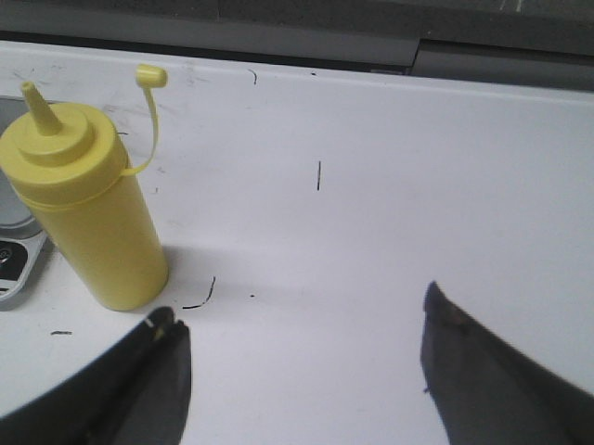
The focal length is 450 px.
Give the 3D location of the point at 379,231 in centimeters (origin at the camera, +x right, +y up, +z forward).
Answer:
(7.1, -1.7, 40.9)

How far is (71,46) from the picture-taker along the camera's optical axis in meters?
0.539

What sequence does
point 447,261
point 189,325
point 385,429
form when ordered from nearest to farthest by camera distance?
point 385,429 < point 189,325 < point 447,261

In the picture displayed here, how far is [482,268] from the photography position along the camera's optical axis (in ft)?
1.281

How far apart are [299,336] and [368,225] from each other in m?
0.122

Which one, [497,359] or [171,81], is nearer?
[497,359]

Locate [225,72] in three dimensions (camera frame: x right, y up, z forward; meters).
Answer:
(-0.087, 0.162, 0.526)

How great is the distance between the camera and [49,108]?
8.93 inches

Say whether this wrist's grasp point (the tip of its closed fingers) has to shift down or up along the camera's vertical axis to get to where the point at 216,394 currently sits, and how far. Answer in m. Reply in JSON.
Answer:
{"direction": "down", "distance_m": 0.096}

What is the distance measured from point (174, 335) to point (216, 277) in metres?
0.274

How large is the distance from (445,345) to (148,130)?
1.409ft

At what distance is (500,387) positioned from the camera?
76 millimetres

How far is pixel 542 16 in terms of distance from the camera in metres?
0.449

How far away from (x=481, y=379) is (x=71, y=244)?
255 mm

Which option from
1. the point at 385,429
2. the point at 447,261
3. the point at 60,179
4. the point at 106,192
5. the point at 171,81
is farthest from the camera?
the point at 171,81

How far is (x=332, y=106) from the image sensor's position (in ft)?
1.651

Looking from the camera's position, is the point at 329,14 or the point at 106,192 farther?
the point at 329,14

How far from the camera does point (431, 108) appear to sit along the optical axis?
507 mm

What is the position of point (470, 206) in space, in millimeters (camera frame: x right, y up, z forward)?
(160, 6, 430)

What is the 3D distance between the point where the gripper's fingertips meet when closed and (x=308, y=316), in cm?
24.7

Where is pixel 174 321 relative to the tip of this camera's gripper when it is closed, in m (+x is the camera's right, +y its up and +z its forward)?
(-0.030, 0.007, -0.012)

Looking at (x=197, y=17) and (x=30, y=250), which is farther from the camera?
(x=197, y=17)

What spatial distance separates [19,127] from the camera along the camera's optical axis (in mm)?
239

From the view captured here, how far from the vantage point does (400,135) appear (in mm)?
481

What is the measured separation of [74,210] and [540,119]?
0.474 metres

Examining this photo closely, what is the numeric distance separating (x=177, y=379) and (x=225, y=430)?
0.229m

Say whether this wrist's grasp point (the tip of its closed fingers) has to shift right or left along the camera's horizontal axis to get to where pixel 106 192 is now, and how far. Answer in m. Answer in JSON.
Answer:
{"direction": "left", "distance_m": 0.107}
